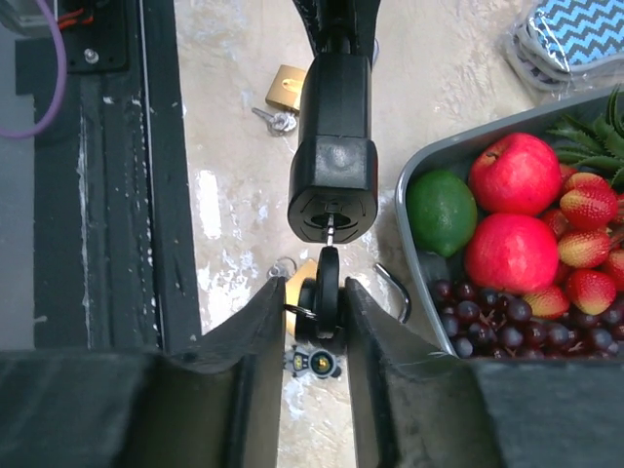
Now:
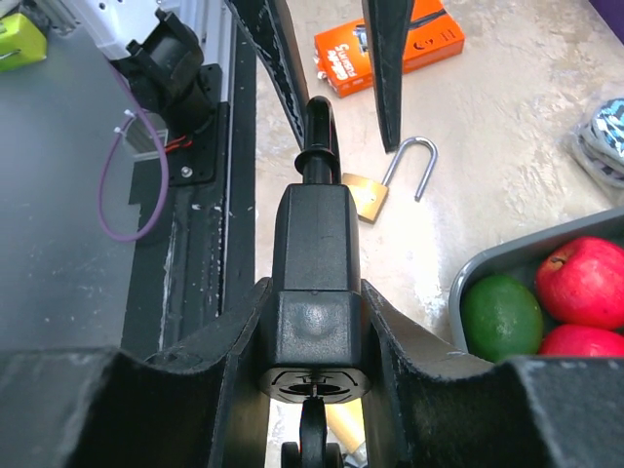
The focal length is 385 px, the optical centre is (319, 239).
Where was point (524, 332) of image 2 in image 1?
[462, 221]
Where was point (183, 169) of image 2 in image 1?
[87, 52]
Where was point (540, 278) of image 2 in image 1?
[475, 172]
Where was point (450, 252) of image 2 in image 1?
[392, 150]
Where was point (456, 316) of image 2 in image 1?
[402, 210]
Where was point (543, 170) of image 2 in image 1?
[478, 70]
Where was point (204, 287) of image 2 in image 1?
[129, 191]
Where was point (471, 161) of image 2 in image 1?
[411, 58]
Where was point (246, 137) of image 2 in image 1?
[162, 18]
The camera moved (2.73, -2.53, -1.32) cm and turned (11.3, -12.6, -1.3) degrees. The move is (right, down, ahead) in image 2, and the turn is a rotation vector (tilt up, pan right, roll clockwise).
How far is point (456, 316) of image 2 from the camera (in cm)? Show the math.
Match in image 1: (402, 210)
Lens distortion: small
Without the rotation = (402, 210) rotated by (-11.3, 12.6, 1.3) degrees = (497, 290)
Shift in x = 497 - 456 = 41 px
Pixels from centre = 497 - 319 = 178 px
Depth = (focal length * move right - pixels from centre * move ahead) / shift = (385 * 2.73 - 178 * (-1.32)) / 41 = (1051.05 - (-234.96)) / 41 = 1286.01 / 41 = 31.4 cm
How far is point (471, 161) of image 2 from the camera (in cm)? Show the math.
Match in image 1: (411, 58)
Lens distortion: small
Without the rotation = (411, 58) rotated by (-11.3, 12.6, 1.3) degrees = (500, 137)
Shift in x = 500 - 471 = 29 px
Pixels from centre = 500 - 319 = 181 px
Depth = (focal length * move right - pixels from centre * move ahead) / shift = (385 * 2.73 - 181 * (-1.32)) / 29 = (1051.05 - (-238.92)) / 29 = 1289.97 / 29 = 44.5 cm
